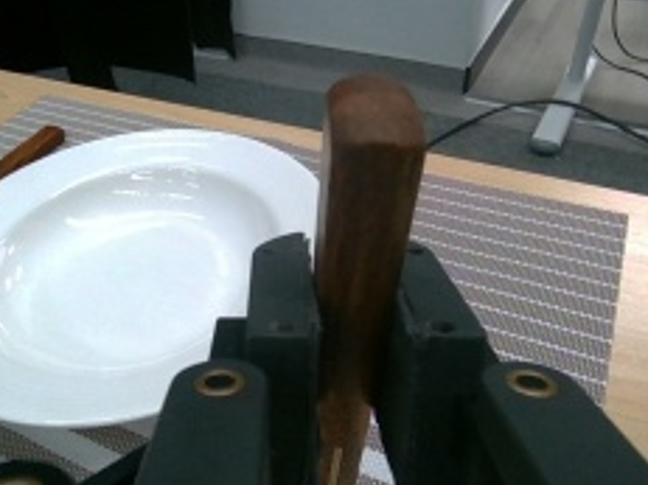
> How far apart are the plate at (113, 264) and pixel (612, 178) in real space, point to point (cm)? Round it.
My estimate is 134 cm.
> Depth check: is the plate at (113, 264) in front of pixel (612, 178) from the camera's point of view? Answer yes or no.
Yes
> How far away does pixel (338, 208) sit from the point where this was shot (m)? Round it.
The depth is 0.08 m.
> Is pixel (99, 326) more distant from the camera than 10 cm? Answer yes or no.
Yes
